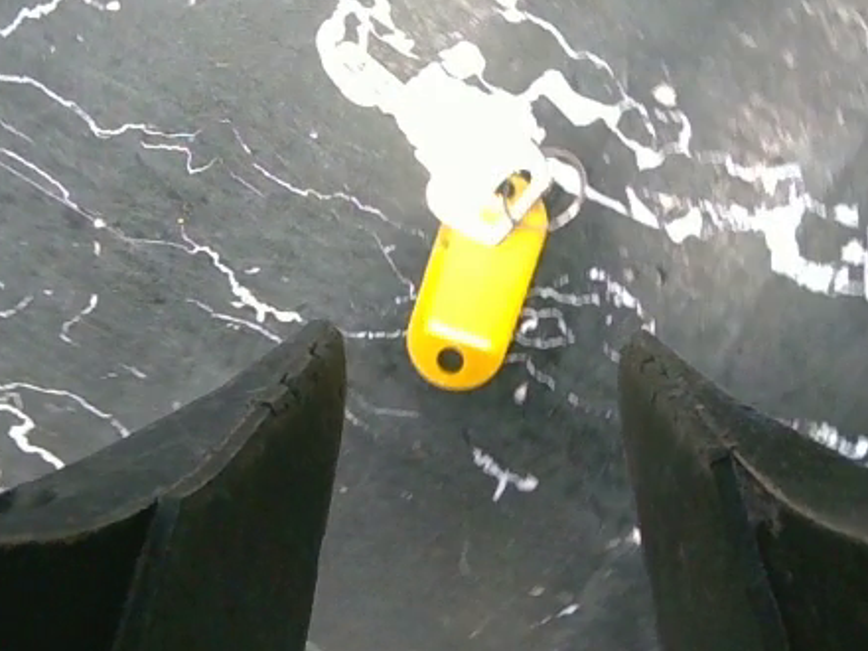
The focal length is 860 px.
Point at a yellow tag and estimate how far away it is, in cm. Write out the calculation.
Location: (474, 287)
Edge pixels: (425, 274), (521, 305)
Size in pixels = √((521 − 425)² + (305 − 274)²) = 101 px
Actual size ≈ 2.2 cm
Depth = focal length × actual size / size in pixels = 860 × 2.2 / 101 = 18.7 cm
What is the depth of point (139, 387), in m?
0.194
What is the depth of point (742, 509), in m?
0.075
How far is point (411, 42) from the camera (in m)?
0.182
